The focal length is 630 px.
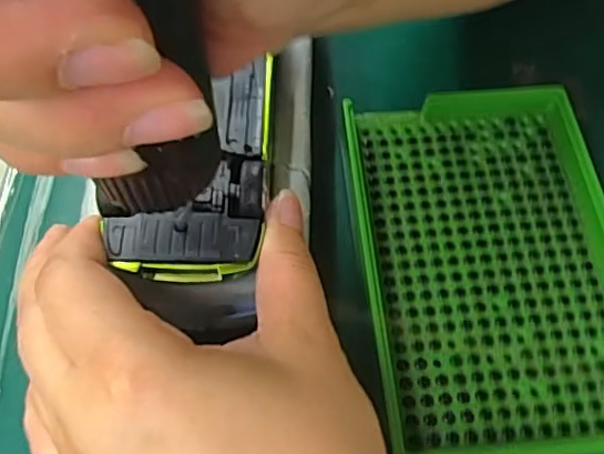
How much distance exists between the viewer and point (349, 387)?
6.65 inches

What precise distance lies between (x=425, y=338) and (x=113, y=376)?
0.11m

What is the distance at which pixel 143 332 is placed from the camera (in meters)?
0.15

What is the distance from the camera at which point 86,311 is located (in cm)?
15.7

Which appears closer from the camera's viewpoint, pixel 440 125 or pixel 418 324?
pixel 418 324

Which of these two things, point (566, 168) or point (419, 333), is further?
point (566, 168)

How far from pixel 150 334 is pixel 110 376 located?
0.52 inches

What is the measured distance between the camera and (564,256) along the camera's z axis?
0.757 ft

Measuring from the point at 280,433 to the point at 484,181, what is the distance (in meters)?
0.14

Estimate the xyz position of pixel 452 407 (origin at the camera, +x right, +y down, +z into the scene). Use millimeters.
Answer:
(49, 59, 207)

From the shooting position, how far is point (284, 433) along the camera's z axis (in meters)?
0.15

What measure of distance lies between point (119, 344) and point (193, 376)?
0.064 ft

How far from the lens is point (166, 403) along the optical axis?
145mm

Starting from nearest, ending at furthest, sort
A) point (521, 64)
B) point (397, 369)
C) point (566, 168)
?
point (397, 369) → point (566, 168) → point (521, 64)

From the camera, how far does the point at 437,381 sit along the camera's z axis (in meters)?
0.21

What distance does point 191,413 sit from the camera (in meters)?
0.14

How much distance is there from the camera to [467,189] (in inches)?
9.61

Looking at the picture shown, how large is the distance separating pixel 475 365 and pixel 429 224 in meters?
0.05

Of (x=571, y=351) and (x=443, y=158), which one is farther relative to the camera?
(x=443, y=158)

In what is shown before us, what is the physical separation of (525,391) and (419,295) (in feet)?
0.15

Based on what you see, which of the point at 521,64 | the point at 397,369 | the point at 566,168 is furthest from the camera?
the point at 521,64

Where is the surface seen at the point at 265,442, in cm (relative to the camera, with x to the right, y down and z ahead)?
(-0.8, 4.9, 14.6)

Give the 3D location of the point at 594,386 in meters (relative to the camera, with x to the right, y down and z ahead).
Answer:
(0.096, 0.052, 0.209)
